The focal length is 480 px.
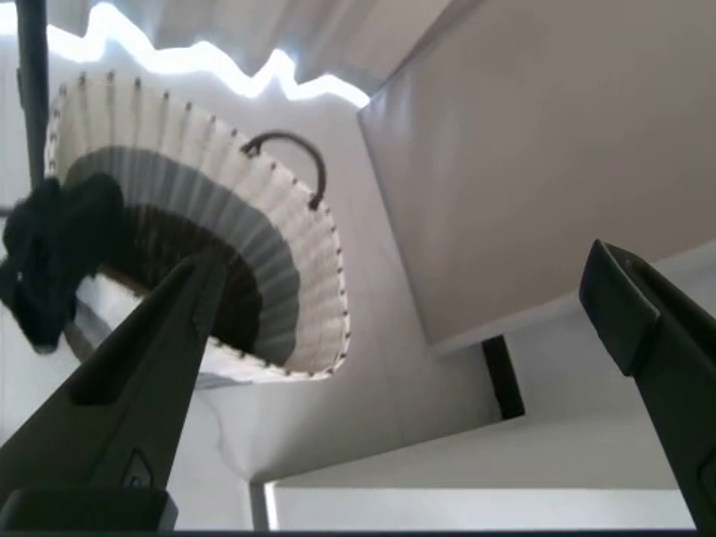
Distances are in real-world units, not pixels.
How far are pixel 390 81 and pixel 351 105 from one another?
14.5 cm

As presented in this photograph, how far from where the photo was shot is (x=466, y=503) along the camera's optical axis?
1.613 ft

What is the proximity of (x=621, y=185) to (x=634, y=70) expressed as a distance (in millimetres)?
224

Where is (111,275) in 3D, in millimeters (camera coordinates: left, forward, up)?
(280, 552, -7)

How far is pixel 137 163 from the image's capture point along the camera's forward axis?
0.825 meters

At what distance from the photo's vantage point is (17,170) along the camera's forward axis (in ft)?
3.123

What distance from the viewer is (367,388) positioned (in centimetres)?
120.3

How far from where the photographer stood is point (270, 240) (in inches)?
35.05

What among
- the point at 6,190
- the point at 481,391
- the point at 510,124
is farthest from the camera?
the point at 481,391

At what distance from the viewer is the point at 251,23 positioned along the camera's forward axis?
119.1 cm

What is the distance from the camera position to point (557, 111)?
1051mm

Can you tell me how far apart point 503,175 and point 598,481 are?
0.856 meters

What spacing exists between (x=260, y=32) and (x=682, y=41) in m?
0.937

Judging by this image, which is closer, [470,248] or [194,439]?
[194,439]

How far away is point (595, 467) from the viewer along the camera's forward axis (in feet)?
1.597

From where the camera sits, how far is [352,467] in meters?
0.917

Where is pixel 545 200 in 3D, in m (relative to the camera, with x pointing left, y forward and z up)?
(-0.419, 1.080, 0.154)

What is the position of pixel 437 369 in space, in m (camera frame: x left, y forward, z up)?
(-0.218, 1.335, -0.275)

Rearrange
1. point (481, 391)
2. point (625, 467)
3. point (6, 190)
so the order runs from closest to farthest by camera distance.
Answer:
1. point (625, 467)
2. point (6, 190)
3. point (481, 391)

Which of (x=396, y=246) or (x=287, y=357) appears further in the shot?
(x=396, y=246)

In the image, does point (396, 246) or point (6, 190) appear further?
point (396, 246)

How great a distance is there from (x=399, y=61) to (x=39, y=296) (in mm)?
1157

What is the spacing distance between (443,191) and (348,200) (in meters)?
0.273
